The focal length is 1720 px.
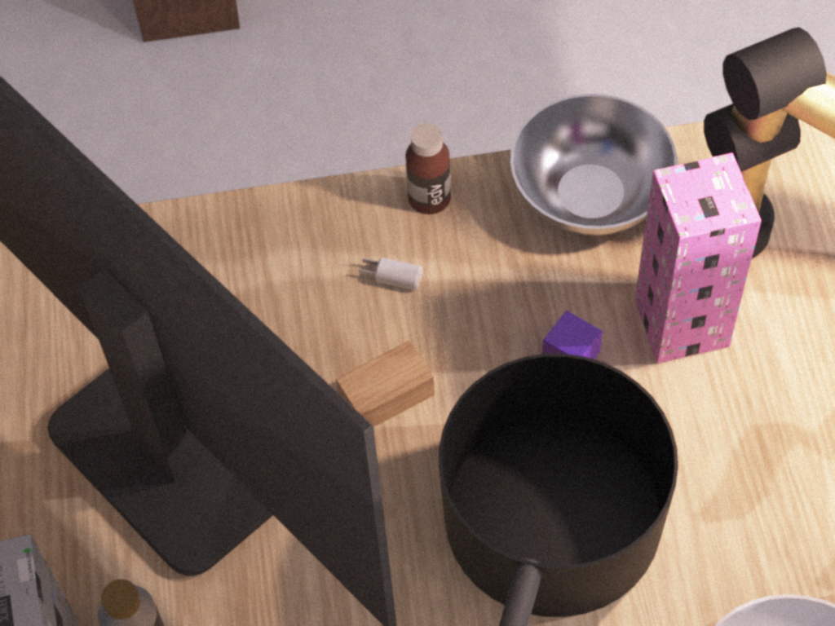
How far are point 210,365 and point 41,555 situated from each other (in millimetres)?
227

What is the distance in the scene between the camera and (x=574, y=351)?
157.4cm

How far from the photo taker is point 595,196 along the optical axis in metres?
1.706

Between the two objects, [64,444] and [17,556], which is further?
[64,444]

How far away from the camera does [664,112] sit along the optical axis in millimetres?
2852

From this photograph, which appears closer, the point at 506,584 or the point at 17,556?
the point at 17,556

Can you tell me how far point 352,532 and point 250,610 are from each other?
9.98 inches

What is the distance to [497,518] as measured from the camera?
5.019 ft

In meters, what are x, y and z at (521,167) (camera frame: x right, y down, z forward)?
(0.102, -0.143, 1.689)

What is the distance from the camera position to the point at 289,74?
291.9 centimetres

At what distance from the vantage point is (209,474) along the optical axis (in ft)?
5.101

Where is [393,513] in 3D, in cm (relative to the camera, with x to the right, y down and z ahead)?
(-2.2, 18.0, 154.0)

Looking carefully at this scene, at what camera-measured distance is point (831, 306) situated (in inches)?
64.44

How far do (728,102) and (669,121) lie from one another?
0.107 m

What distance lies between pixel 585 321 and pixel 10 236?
0.531 meters

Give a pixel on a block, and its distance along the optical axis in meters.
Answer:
(387, 384), 1.568 meters

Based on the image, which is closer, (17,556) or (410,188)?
(17,556)

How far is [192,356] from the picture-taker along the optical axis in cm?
131.6

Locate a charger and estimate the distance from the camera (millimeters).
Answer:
(395,273), 1650 millimeters
